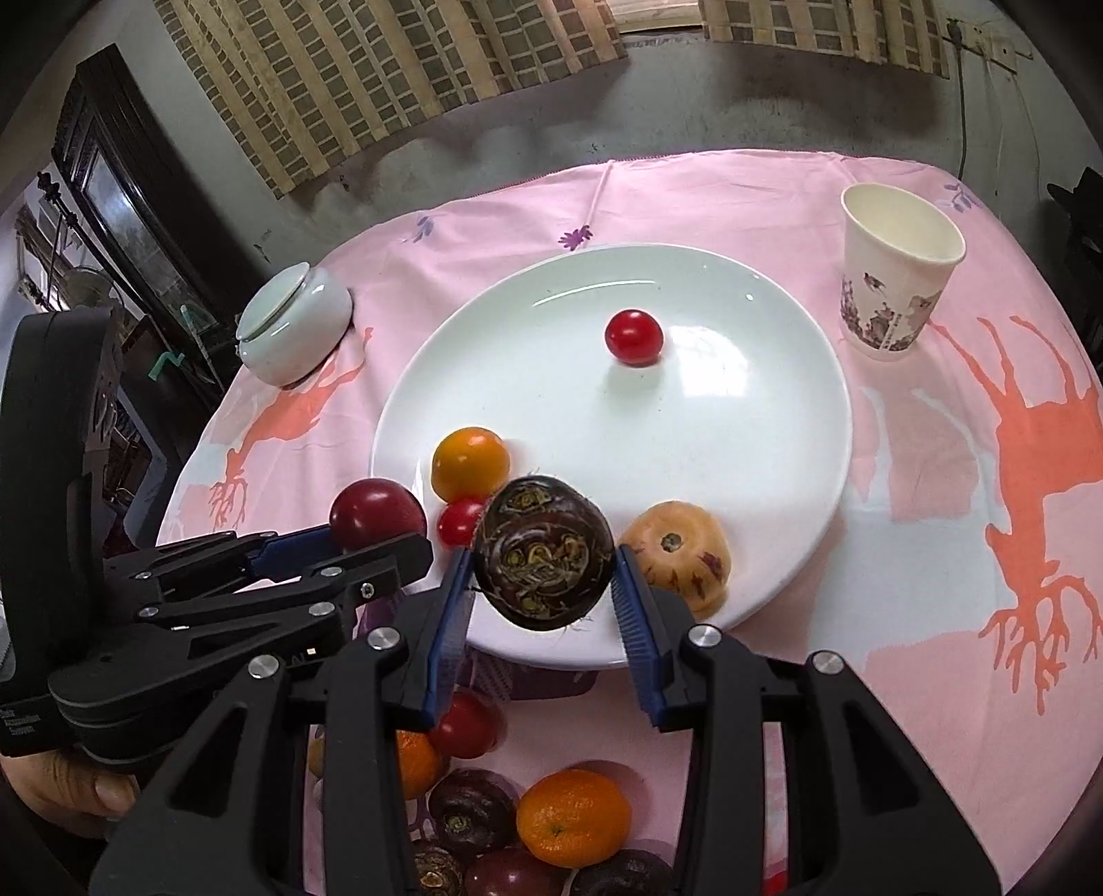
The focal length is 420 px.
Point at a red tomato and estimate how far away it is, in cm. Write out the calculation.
Pixel: (633, 334)
Edges: (604, 337), (663, 337)
Apparent size = 663 − 604 = 59 px
Physical size ≈ 3.3 cm
Depth = focal length × physical size / apparent size = 420 × 3.3 / 59 = 23.5 cm
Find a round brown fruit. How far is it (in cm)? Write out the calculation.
Pixel: (542, 548)
Edges: (501, 613), (582, 495)
Apparent size = √((582 − 501)² + (613 − 495)²) = 143 px
Physical size ≈ 4.0 cm
Depth = focal length × physical size / apparent size = 420 × 4.0 / 143 = 11.7 cm
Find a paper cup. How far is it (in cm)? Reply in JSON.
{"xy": [879, 284], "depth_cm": 14.7}
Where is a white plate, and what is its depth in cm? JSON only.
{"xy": [737, 424], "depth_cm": 19.8}
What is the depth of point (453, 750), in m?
0.148
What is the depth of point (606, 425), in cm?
22.7
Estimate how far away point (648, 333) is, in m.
0.220
